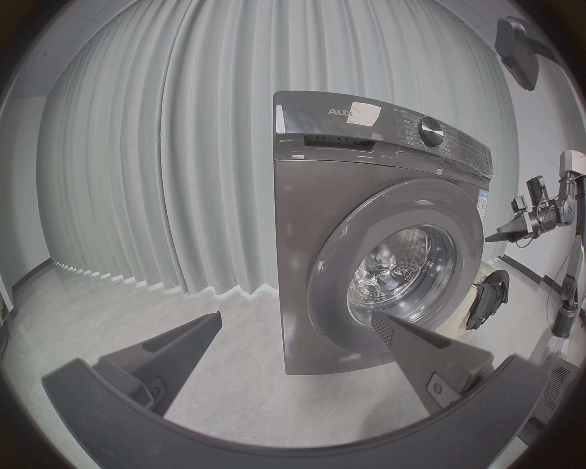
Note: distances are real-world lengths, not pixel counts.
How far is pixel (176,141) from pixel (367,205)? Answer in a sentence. Measured in 3D, the distance from pixel (176,141) to pixel (367,205) is 0.947 m.
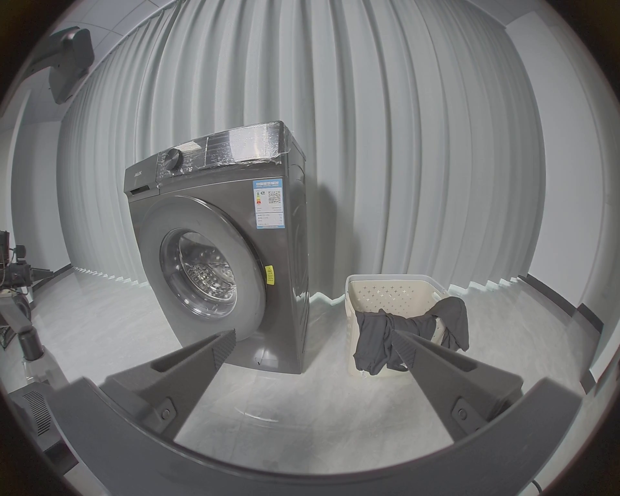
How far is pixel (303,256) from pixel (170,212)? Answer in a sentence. Measured in 3D, the distance from pixel (303,256) to pixel (170,212) is 0.455 m.
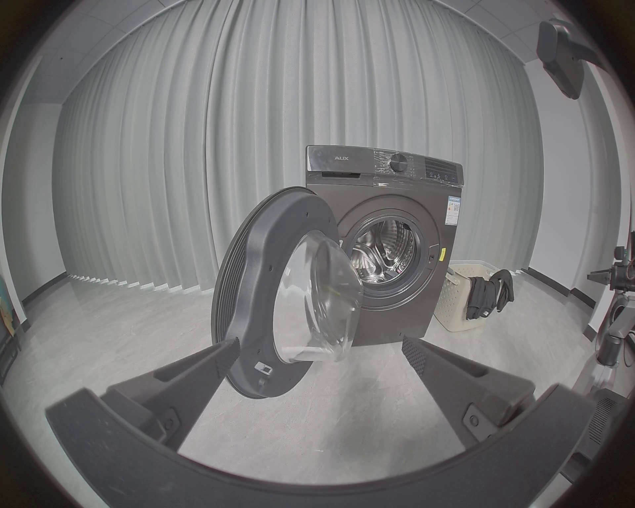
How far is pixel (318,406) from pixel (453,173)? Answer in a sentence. Measured in 3D, the distance from pixel (318,406) to pixel (453,173) is 0.983 m.
